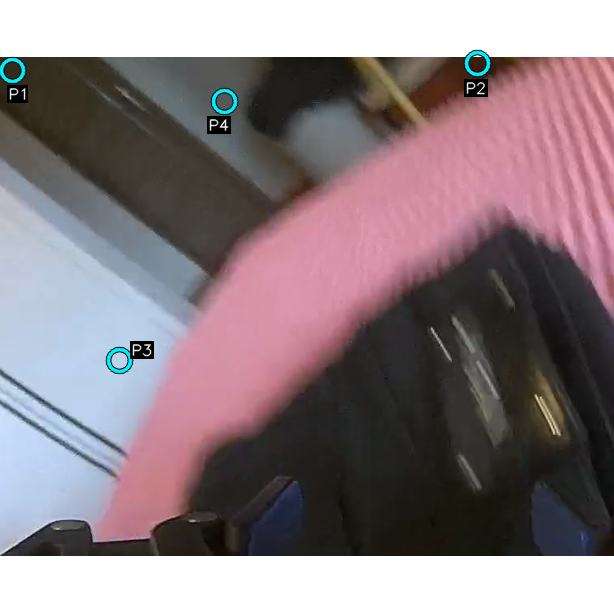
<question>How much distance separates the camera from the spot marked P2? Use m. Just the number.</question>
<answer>1.82</answer>
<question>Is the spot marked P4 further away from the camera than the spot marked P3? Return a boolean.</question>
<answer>true</answer>
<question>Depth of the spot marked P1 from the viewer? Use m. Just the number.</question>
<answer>2.76</answer>
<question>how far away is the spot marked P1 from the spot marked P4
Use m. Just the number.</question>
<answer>1.28</answer>
